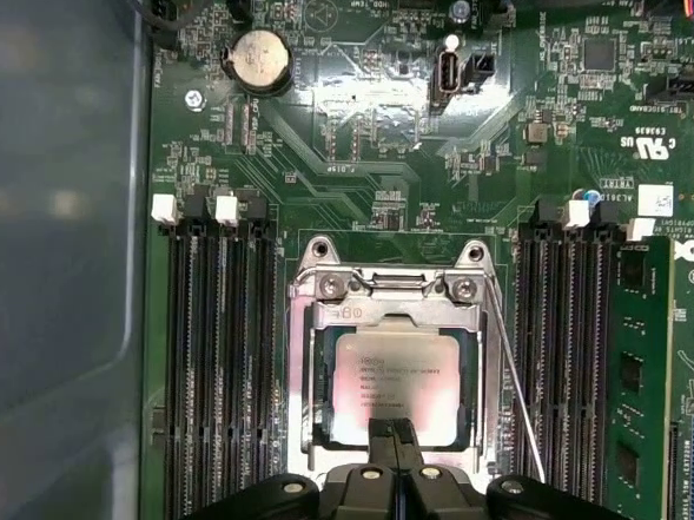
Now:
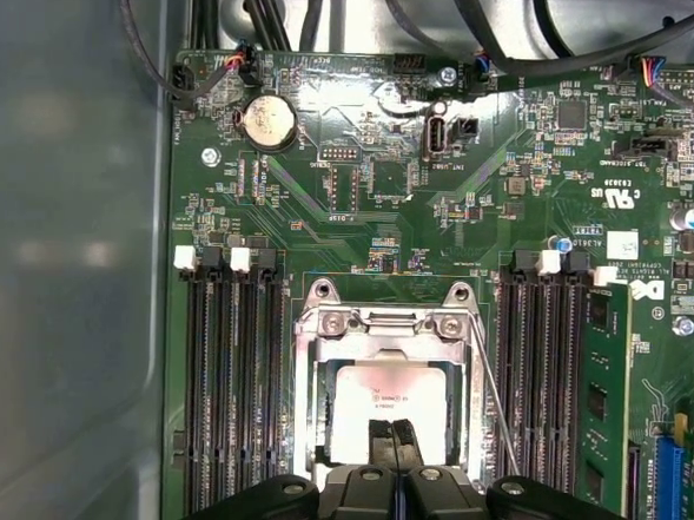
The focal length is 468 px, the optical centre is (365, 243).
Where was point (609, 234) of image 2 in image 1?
[641, 187]
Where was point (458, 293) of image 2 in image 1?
[472, 252]
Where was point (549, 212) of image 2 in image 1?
[574, 163]
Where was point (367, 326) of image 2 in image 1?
[370, 288]
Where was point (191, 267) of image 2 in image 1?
[171, 219]
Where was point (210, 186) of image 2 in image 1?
[194, 134]
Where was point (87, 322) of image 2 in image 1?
[44, 271]
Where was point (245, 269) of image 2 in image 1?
[233, 221]
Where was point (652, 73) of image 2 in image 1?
[693, 1]
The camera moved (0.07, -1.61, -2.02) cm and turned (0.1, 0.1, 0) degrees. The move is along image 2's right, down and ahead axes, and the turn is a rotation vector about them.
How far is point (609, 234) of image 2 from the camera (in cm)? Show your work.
Same point in image 1: (641, 187)
Lens distortion: small
Corrected for the turn = (641, 187) rotated by (-0.1, -0.1, 0) degrees = (640, 188)
Shift in y = 188 - 234 = -46 px
Pixels from centre = 188 - 243 = -55 px
Depth = (focal length * move down - pixels from centre * move ahead) / shift = (468 * (-1.61) - (-55) * (-2.02)) / (-46) = (-753.48 - 111.1) / (-46) = -864.58 / (-46) = 18.8 cm
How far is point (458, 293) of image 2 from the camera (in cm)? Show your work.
Same point in image 1: (472, 252)
Lens distortion: small
Corrected for the turn = (472, 252) rotated by (-0.1, -0.1, 0) degrees = (471, 253)
Shift in y = 253 - 293 = -40 px
Pixels from centre = 253 - 243 = 10 px
Depth = (focal length * move down - pixels from centre * move ahead) / shift = (468 * (-1.61) - 10 * (-2.02)) / (-40) = (-753.48 - (-20.2)) / (-40) = -733.28 / (-40) = 18.3 cm
